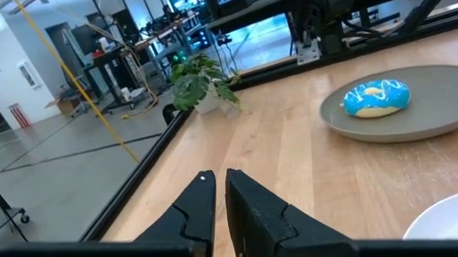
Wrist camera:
Give me the width of the small blue donut, please. Use inches. Answer: 2.0
